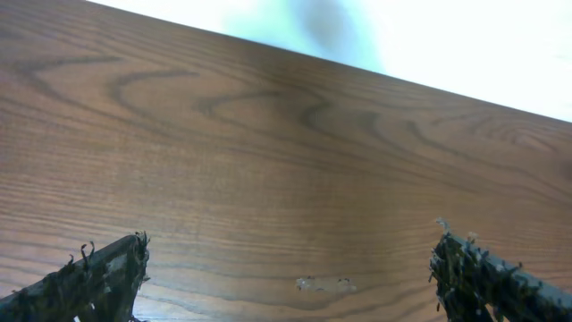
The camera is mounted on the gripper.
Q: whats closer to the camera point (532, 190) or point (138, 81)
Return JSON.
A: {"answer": "point (138, 81)"}
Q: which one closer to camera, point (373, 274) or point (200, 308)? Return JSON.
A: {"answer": "point (200, 308)"}
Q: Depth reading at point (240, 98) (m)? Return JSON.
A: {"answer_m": 0.382}
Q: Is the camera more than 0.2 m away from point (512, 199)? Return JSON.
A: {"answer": true}
